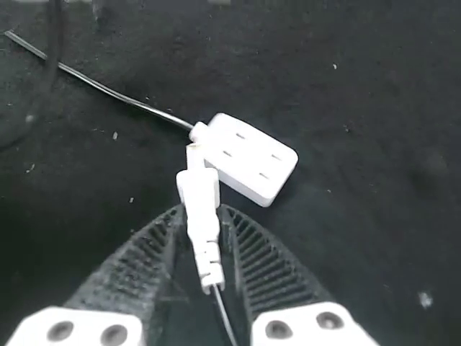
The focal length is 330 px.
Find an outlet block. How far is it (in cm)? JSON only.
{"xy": [248, 158], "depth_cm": 16.1}
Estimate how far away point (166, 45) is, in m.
0.202
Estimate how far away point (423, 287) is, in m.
0.164
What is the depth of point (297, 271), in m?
0.093
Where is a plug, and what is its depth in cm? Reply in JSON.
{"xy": [196, 189], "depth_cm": 12.6}
